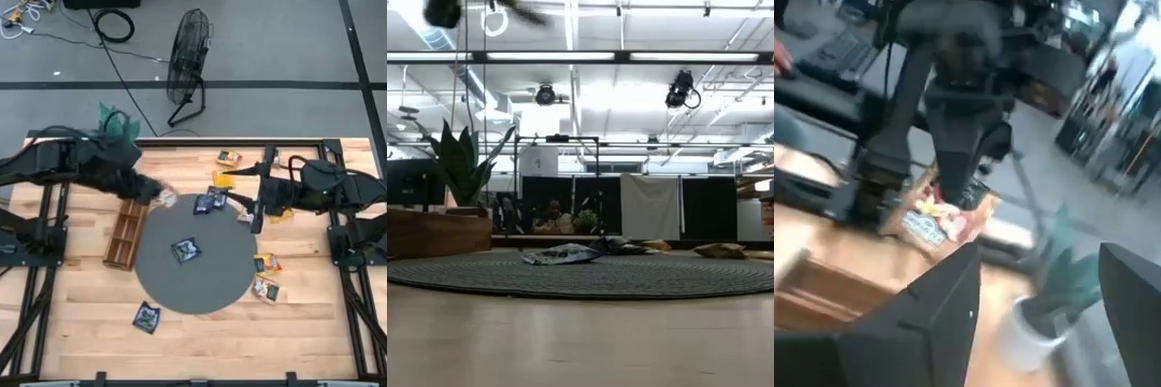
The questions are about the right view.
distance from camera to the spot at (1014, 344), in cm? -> I'd say 53.1 centimetres.
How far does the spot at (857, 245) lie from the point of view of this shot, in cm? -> Maybe 62.9 centimetres.
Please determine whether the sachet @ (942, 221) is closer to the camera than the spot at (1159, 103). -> Yes.
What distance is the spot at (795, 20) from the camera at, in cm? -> 121.8 centimetres.
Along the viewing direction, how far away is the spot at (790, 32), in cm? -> About 109.3 centimetres.
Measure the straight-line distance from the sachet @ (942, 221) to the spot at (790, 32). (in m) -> About 1.086 metres, straight-line.
